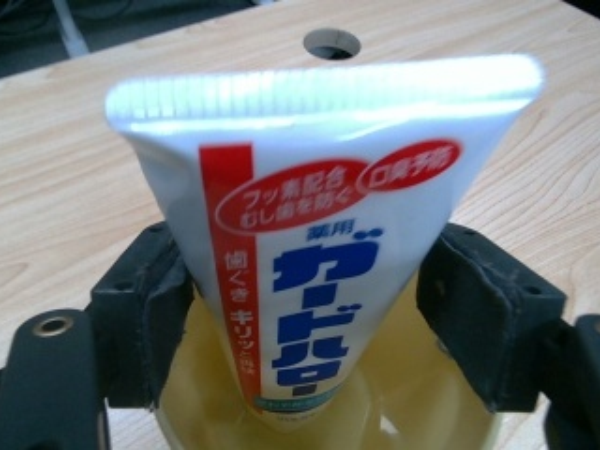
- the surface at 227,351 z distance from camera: 8.7 cm
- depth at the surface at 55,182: 23.6 cm
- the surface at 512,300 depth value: 7.1 cm
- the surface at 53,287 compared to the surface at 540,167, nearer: the surface at 53,287
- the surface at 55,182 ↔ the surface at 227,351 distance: 20.8 cm
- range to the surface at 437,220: 6.4 cm
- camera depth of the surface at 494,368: 7.5 cm
